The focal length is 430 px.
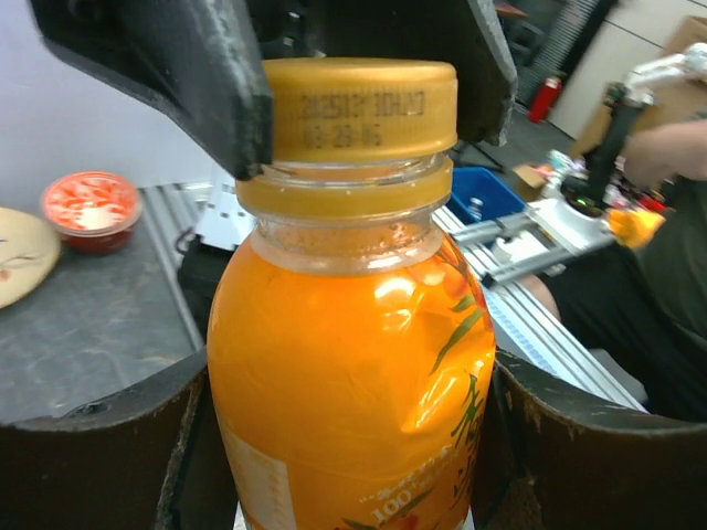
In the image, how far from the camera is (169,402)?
7.6cm

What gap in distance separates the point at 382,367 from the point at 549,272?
0.94 m

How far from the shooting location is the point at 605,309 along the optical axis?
0.90 meters

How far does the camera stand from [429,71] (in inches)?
2.62

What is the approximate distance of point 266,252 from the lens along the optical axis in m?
0.08

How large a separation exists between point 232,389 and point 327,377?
0.073 feet

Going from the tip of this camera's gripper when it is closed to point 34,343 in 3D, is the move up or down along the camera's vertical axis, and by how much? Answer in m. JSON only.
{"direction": "down", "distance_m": 0.074}

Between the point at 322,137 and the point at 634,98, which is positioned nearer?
the point at 322,137

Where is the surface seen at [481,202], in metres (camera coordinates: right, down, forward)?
(0.532, -0.281, 1.903)

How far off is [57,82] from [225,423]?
2.283 feet

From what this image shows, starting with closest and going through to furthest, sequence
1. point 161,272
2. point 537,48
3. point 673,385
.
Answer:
point 161,272 → point 673,385 → point 537,48

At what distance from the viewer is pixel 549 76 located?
364.3cm

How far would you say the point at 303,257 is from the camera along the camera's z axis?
75 millimetres

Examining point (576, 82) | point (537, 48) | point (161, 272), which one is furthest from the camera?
point (576, 82)

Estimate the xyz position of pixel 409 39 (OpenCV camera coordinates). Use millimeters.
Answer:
(10, -47, 88)

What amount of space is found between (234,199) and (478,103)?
0.43 meters

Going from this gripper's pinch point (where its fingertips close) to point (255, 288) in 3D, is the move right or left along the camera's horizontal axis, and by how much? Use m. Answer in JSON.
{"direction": "left", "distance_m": 0.017}

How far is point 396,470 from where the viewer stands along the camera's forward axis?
7.5 cm

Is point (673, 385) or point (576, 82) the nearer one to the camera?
point (673, 385)

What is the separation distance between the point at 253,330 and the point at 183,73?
1.67 inches

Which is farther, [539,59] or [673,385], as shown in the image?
[539,59]

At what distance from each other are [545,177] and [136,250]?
7.830ft

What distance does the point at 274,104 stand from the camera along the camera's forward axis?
2.43 inches

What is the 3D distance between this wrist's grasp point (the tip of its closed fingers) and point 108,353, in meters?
0.49

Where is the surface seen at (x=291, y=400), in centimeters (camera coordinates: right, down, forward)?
(-1.1, 2.2, 7.2)

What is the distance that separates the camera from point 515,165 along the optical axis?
3.03 m

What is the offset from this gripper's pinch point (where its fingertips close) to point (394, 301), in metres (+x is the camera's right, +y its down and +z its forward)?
(0.008, -0.013, -0.075)
